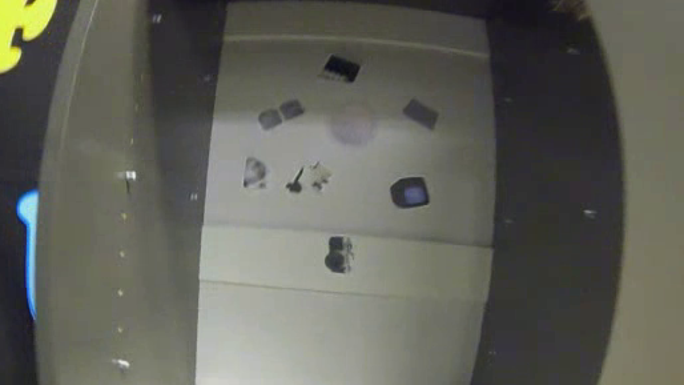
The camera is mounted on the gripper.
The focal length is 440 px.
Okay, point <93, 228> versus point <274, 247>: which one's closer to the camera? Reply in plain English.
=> Point <93, 228>, I think.
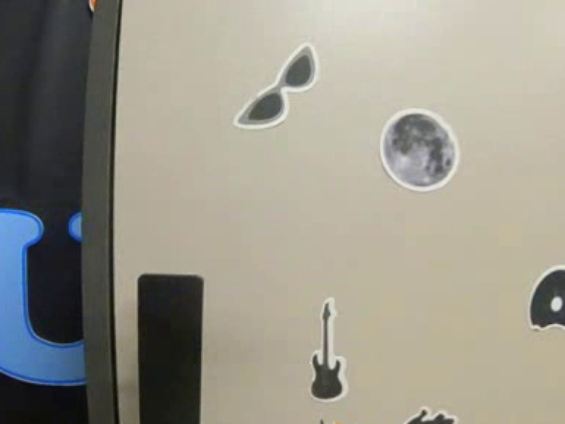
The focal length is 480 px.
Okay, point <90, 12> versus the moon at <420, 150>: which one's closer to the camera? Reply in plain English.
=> The moon at <420, 150>, I think.
